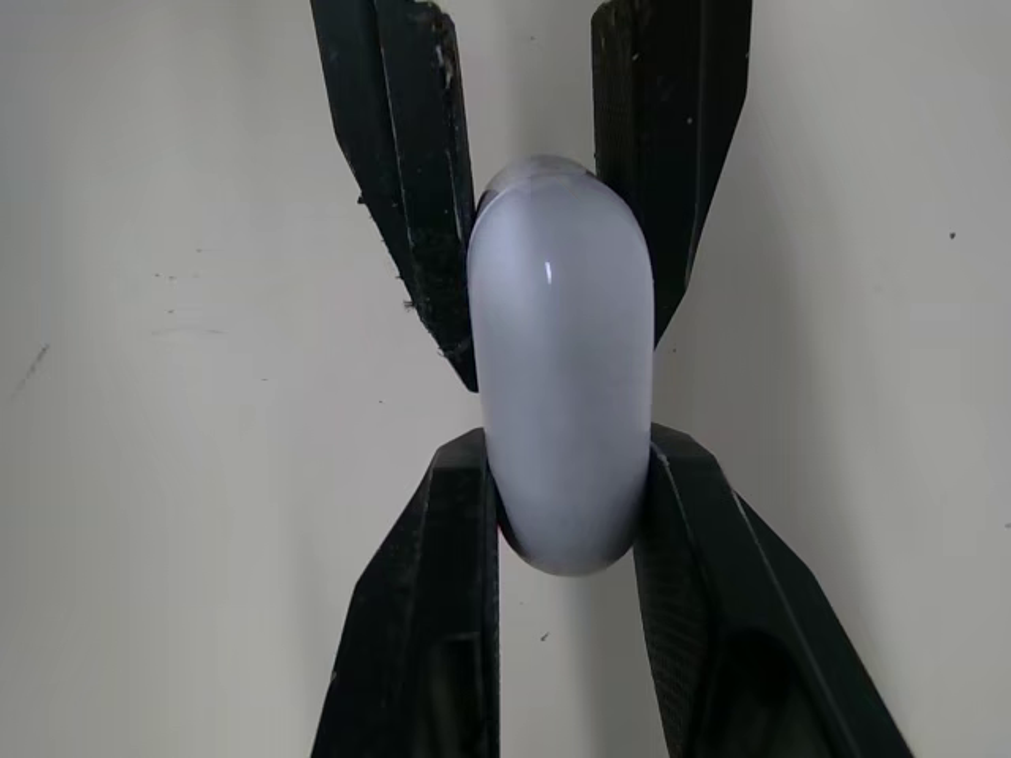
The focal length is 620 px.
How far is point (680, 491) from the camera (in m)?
0.07
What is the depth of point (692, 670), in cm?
6.4
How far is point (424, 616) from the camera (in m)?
0.06
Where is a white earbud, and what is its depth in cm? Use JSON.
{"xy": [559, 277], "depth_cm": 6.6}
